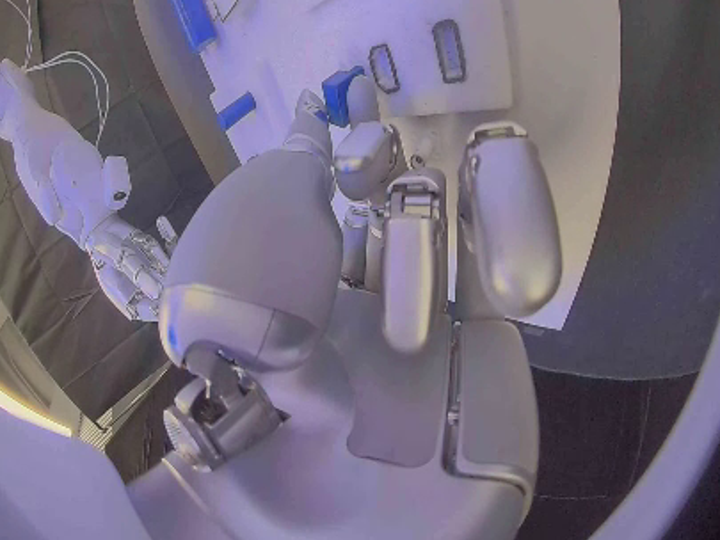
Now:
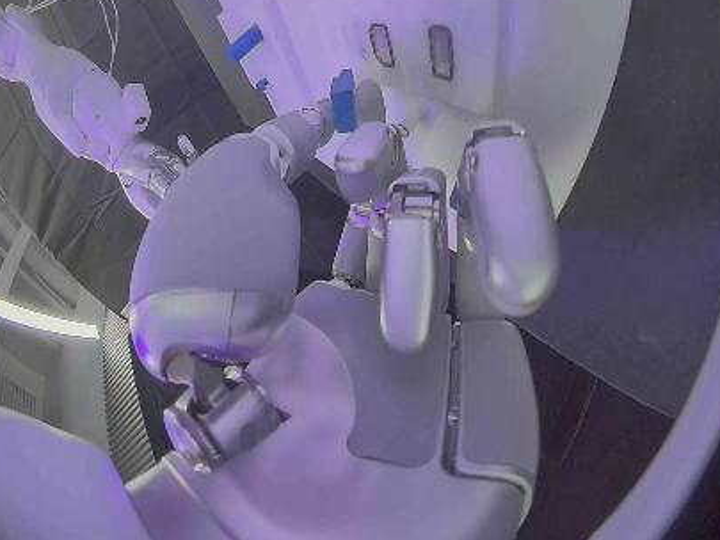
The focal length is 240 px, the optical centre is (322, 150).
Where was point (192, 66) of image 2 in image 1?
[184, 167]
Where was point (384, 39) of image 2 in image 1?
[386, 61]
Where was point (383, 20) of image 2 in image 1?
[383, 39]
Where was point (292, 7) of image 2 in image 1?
[286, 63]
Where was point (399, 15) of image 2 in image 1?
[399, 25]
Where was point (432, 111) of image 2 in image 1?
[445, 134]
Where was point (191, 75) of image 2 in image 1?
[182, 175]
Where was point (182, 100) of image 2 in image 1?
[173, 200]
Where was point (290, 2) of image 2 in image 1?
[284, 58]
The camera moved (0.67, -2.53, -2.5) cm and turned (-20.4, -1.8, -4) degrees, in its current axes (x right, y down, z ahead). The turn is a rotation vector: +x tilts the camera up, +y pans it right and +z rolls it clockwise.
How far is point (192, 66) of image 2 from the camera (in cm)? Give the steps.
Match in image 1: (184, 167)
Lens distortion: too large to triangulate
Depth ~ 102.7 cm
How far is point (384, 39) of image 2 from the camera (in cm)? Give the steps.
Match in image 1: (386, 61)
Lens distortion: too large to triangulate
Depth ~ 12.4 cm
